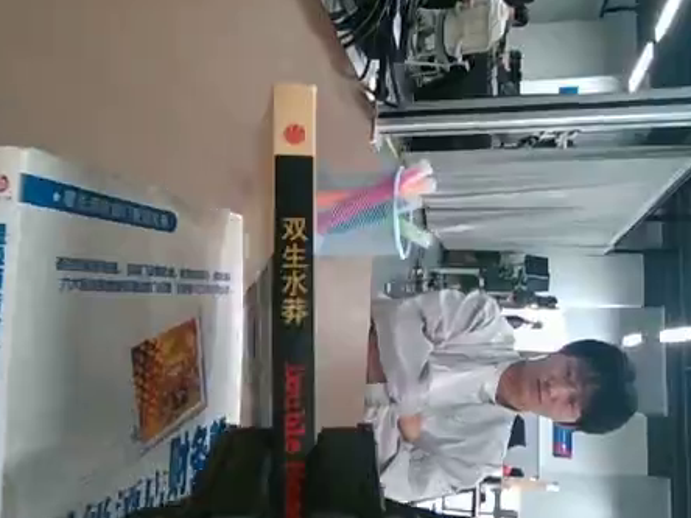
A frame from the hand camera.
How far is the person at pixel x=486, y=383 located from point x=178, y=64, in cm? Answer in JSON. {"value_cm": 116.5}
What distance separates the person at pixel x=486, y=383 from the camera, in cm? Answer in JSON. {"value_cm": 137.3}
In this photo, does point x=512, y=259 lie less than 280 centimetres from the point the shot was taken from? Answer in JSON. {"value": false}
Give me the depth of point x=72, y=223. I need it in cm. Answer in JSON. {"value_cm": 20.7}
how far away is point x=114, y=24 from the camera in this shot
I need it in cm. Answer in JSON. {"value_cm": 30.3}
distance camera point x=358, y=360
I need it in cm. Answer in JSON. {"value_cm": 81.9}
